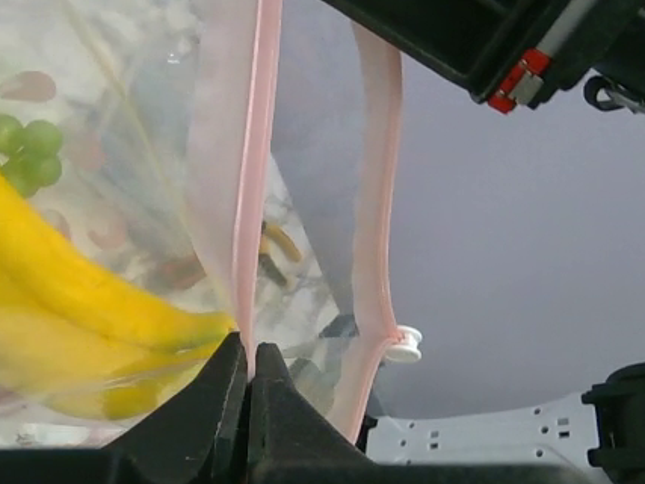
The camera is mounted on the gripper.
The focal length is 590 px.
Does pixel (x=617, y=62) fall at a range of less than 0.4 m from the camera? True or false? true
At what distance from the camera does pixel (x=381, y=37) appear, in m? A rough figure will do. 0.19 m
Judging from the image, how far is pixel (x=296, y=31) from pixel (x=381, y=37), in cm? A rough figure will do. 61 cm
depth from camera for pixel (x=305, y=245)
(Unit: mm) 815 mm
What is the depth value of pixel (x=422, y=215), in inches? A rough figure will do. 31 in
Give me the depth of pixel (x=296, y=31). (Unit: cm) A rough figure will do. 76 cm
